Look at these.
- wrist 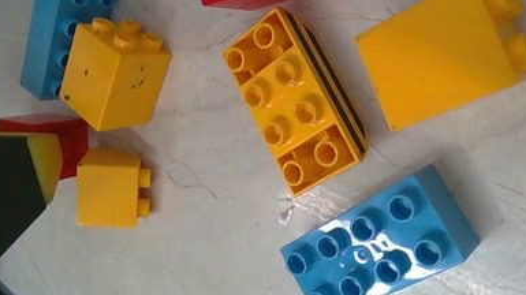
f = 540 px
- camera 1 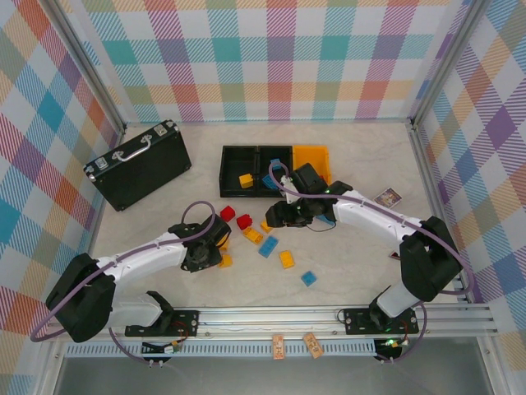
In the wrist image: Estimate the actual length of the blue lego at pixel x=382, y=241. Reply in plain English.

Estimated 6.6 centimetres.

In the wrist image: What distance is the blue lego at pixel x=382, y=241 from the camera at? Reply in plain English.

Depth: 18.3 centimetres.

